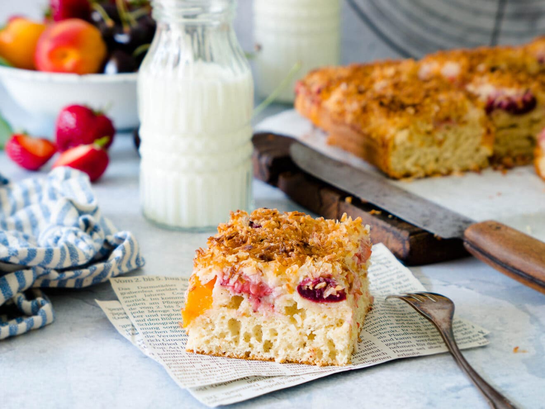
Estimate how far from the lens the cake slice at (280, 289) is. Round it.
42 cm
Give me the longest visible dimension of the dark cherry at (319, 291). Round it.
2 cm
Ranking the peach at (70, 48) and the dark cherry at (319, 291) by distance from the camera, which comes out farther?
The peach
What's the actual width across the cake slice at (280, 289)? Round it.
7 cm
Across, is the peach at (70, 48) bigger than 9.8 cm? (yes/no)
No
